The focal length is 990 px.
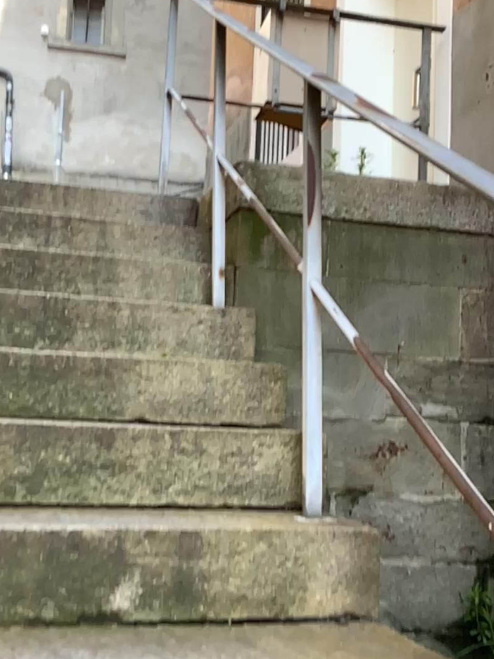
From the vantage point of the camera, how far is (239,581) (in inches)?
70.6

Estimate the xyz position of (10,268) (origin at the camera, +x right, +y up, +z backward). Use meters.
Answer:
(-0.68, 0.18, -2.89)

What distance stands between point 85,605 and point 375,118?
0.97 metres

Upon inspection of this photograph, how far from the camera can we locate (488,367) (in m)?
3.30

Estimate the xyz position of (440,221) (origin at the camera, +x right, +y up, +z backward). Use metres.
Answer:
(0.66, 0.37, -3.36)

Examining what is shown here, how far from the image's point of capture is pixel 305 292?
6.46ft

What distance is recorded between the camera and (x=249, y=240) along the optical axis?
3.37m

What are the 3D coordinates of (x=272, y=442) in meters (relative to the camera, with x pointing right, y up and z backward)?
(0.06, -0.25, -2.22)

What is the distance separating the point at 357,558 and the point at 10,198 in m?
2.01

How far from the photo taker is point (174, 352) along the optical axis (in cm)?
262

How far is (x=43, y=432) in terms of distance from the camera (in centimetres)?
209

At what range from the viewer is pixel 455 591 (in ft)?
10.4

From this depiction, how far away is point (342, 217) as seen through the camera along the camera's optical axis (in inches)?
130

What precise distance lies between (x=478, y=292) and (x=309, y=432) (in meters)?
1.52

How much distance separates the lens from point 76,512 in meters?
1.82
